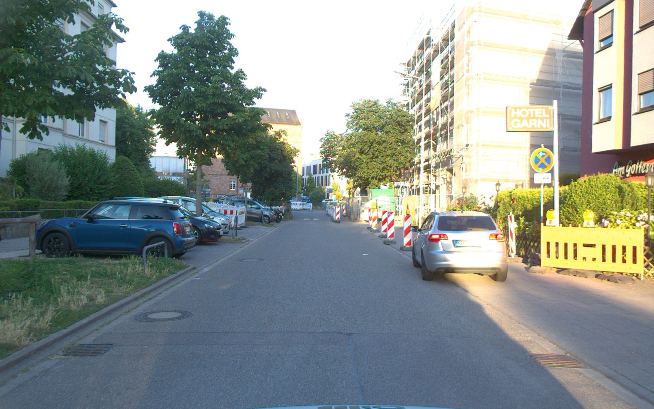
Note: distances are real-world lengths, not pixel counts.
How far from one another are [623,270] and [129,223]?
451 inches

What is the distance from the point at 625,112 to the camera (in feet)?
68.7

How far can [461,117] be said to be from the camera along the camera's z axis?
34.2m

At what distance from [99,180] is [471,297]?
74.4ft

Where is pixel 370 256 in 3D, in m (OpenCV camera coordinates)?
(1.15, 1.62, 16.73)

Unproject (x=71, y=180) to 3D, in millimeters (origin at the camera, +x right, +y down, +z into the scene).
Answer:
(-12590, -969, 26517)

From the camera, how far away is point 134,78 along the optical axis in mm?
8255

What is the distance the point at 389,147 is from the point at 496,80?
13.7 m

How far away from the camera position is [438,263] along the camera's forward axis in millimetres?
10938

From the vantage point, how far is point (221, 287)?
1038 cm

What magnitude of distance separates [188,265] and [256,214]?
23.4 metres

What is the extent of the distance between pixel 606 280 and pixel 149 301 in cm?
935

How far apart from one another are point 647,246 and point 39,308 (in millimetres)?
12584

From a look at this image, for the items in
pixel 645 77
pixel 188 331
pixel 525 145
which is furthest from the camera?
pixel 525 145

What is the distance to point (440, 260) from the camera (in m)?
10.9

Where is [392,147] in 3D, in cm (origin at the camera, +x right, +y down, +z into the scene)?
(516, -435, 4694)

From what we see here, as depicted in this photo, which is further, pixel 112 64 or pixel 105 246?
pixel 105 246

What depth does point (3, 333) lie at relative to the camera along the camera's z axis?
18.4ft

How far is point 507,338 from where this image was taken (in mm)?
6775

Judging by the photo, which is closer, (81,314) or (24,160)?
(81,314)

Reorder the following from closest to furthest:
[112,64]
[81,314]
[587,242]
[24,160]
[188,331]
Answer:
[188,331], [81,314], [112,64], [587,242], [24,160]

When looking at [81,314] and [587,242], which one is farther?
[587,242]

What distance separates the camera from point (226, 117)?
21.8 metres
